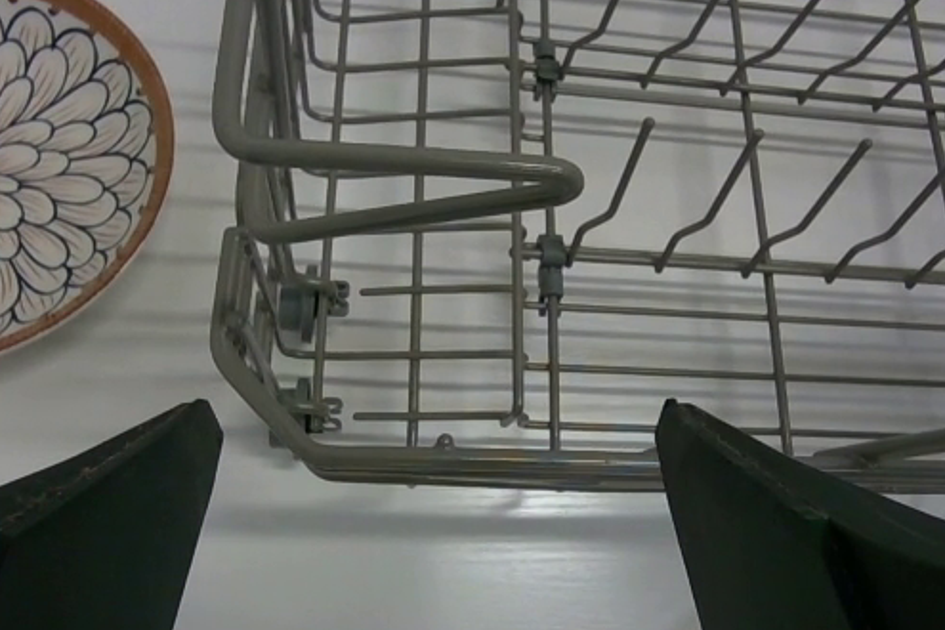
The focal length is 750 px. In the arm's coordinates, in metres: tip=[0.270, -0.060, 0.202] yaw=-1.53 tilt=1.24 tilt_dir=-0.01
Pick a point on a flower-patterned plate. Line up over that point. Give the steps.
Flower-patterned plate: at (12, 111)
Where the gripper would land: (407, 477)
Offset right in the picture ≈ -0.194 m
Offset up in the picture ≈ 0.201 m
Picture right, in the arm's axes = (cos(yaw), sin(yaw)) = (cos(-1.53), sin(-1.53)) = (0.041, -0.999)
Picture up, in the arm's axes = (-sin(yaw), cos(yaw)) = (0.999, 0.041)
Move = offset right × picture right + offset up × picture up = -0.194 × (0.041, -0.999) + 0.201 × (0.999, 0.041) = (0.193, 0.202) m
New position = tip + move = (0.270, -0.060) + (0.193, 0.202) = (0.463, 0.142) m
Length of the move = √(0.193² + 0.202²) = 0.279 m
Lined up before moving (within 0.02 m)? 0.279 ≥ 0.02, so no
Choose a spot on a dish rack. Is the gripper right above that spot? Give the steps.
Dish rack: at (793, 73)
Where the gripper would land: (407, 477)
Offset right in the picture ≈ 0.231 m
Offset up in the picture ≈ 0.261 m
Picture right, in the arm's axes = (cos(yaw), sin(yaw)) = (cos(-1.53), sin(-1.53)) = (0.041, -0.999)
Picture up, in the arm's axes = (-sin(yaw), cos(yaw)) = (0.999, 0.041)
Move = offset right × picture right + offset up × picture up = 0.231 × (0.041, -0.999) + 0.261 × (0.999, 0.041) = (0.270, -0.220) m
New position = tip + move = (0.270, -0.060) + (0.270, -0.220) = (0.540, -0.280) m
Length of the move = √(0.270² + (-0.220)²) = 0.348 m
Lined up (within 0.02 m)? 0.348 ≥ 0.02, so no
